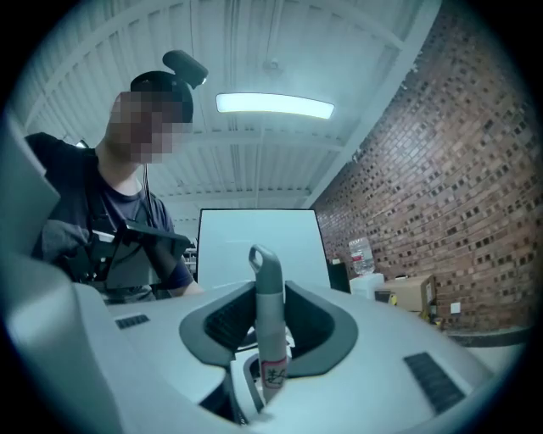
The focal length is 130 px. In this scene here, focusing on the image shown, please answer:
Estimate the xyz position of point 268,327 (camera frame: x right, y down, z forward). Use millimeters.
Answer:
(-1, 93, 85)

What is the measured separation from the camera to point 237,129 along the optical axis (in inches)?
60.55

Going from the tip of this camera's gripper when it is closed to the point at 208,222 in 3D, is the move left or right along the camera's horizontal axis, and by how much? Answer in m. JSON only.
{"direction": "left", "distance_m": 0.522}

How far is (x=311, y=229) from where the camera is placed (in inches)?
48.88

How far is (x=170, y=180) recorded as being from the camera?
7.525 ft

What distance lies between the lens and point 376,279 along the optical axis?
1015mm

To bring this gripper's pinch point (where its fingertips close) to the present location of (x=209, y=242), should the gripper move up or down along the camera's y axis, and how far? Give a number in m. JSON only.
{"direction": "down", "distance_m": 0.175}

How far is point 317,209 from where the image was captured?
2625 mm

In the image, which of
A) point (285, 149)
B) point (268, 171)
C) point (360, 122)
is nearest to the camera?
point (360, 122)

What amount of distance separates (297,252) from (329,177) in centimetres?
166.8

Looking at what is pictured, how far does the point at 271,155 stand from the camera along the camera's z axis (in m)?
2.06

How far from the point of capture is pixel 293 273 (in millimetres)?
1013

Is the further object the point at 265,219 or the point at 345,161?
the point at 345,161

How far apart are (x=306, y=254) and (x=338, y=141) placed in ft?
6.11

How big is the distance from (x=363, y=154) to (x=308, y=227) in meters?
1.23

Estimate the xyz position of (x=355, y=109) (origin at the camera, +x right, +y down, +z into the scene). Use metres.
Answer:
(1.181, -1.449, 1.268)

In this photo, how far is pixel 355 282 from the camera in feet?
3.76

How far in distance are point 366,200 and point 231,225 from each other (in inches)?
63.38

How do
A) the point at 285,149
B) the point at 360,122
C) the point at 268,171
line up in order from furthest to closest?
the point at 268,171 > the point at 285,149 > the point at 360,122

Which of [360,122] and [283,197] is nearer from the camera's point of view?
[360,122]

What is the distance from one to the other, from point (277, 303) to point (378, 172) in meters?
1.73

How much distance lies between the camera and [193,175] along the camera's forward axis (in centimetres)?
223.1

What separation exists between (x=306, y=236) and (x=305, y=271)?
1.093ft

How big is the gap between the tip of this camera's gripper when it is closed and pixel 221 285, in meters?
0.95

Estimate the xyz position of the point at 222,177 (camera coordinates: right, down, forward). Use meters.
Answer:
(-0.952, -0.742, 2.422)

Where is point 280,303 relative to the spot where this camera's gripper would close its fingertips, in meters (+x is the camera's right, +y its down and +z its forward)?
(0.015, 0.019, -0.015)

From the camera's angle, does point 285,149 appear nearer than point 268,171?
Yes
